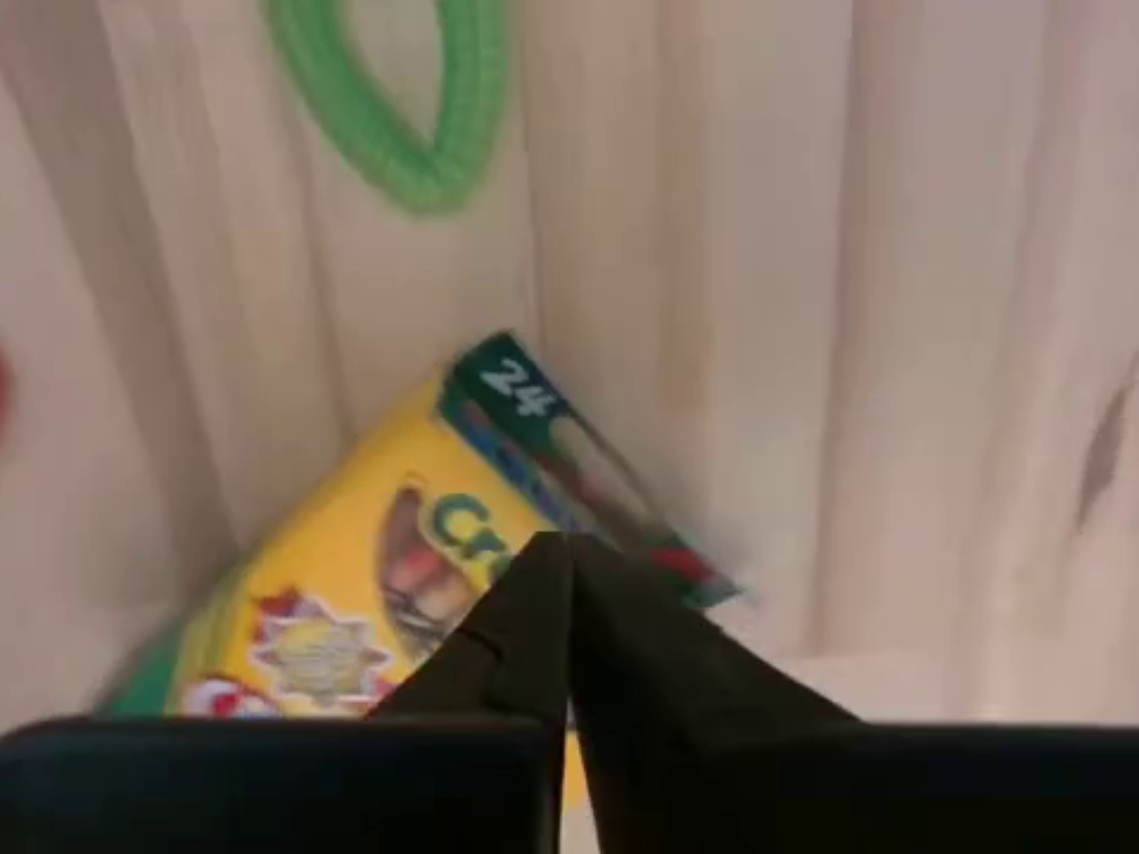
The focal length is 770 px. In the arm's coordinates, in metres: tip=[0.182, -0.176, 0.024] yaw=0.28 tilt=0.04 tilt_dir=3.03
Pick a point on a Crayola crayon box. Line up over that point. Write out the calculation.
Crayola crayon box: pixel (487, 466)
Where the gripper would land: (568, 473)
Offset right in the image ≈ -0.014 m
Offset up in the image ≈ 0.006 m
Image right, in the arm's axes = (cos(yaw), sin(yaw)) = (cos(0.28), sin(0.28)) = (0.961, 0.276)
Image up, in the arm's axes = (-sin(yaw), cos(yaw)) = (-0.276, 0.961)
Move = offset right × image right + offset up × image up = -0.014 × (0.961, 0.276) + 0.006 × (-0.276, 0.961) = (-0.015, 0.002) m
New position = tip + move = (0.182, -0.176) + (-0.015, 0.002) = (0.167, -0.174) m
Length of the move = √((-0.015)² + 0.002²) = 0.015 m
Lined up before moving (within 0.02 m)? 0.015 < 0.02, so yes
